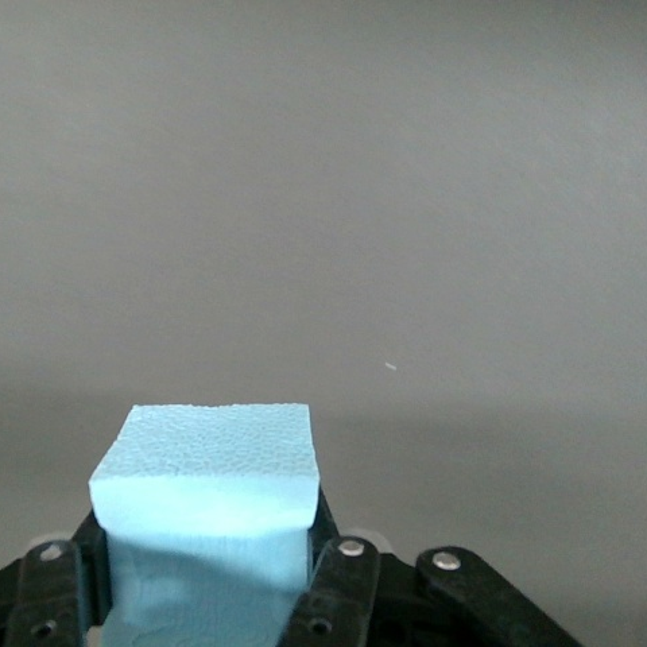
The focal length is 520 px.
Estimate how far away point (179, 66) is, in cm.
36.4
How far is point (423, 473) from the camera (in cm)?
40.8
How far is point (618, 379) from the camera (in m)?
0.396
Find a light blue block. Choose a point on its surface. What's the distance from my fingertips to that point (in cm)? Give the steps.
Where the fingertips would meet: at (216, 526), depth ≈ 16.4 cm
Light blue block: at (205, 491), depth ≈ 12.5 cm
Forward = object depth - fingertip depth = 12.5 - 16.4 = -3.9 cm
Right of the fingertips ≈ 0.0 cm
Down from the fingertips ≈ -2.3 cm
Total distance = √(forward² + right² + down²) = √((-3.9)² + 0.0² + (-2.3)²) = 4.5 cm
